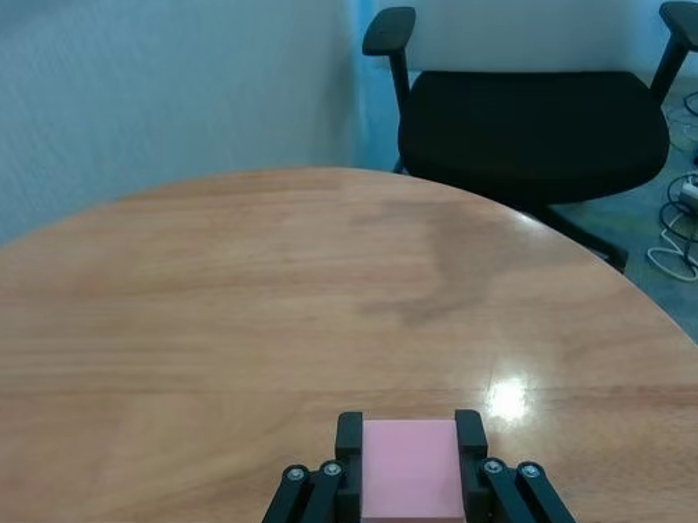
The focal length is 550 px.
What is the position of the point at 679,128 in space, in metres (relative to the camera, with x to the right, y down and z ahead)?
(1.138, -0.459, 1.828)

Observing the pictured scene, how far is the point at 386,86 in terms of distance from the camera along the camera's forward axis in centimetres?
135.9

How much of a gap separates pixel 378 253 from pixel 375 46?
2.603 feet

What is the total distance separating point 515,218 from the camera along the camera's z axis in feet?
1.327

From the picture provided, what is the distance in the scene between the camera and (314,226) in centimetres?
42.5

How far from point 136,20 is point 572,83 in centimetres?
96.6

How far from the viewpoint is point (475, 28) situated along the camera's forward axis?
123.0cm

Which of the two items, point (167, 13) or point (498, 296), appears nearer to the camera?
point (498, 296)

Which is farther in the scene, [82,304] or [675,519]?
[82,304]

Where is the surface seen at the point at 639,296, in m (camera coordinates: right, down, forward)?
(0.185, 0.022, 0.337)

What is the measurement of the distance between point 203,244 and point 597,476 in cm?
31.1

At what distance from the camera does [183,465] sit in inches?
11.45

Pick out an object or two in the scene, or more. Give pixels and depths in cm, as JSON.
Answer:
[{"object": "black office chair", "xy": [533, 111], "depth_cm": 115.6}, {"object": "pink cube", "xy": [411, 472], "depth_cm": 15.4}]

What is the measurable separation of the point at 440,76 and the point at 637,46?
0.439 metres

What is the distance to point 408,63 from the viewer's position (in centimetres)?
130.8

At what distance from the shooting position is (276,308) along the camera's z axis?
367mm

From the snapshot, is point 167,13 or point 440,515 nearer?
point 440,515

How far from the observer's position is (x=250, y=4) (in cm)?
82.8
